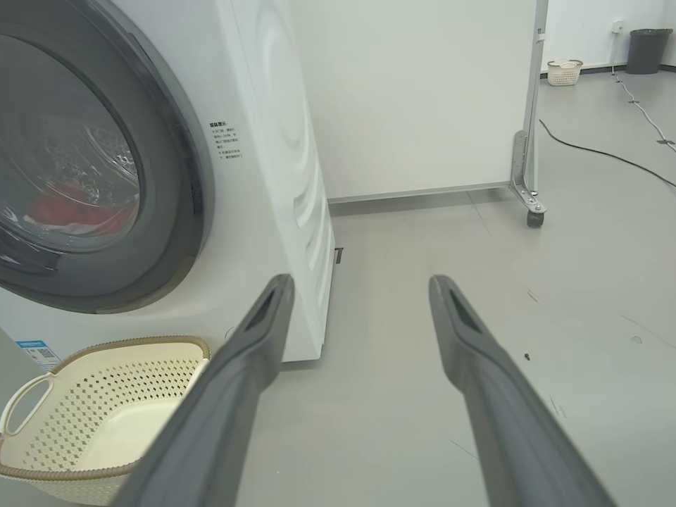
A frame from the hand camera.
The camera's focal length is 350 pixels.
1. Out of the door @ x=179, y=232 and point x=444, y=121, which is closer in?
In this photo, of the door @ x=179, y=232 and point x=444, y=121, the one closer to the camera is the door @ x=179, y=232.
2. Of point x=330, y=396 and the dark bin @ x=646, y=50, which has the smaller depth?
Checking point x=330, y=396 against the dark bin @ x=646, y=50, the one with less depth is point x=330, y=396.
3. From the camera, how far is the small basket @ x=562, y=71? Measure in meters.
Seen from the camera, the small basket @ x=562, y=71 lies at a depth of 1.972 m.
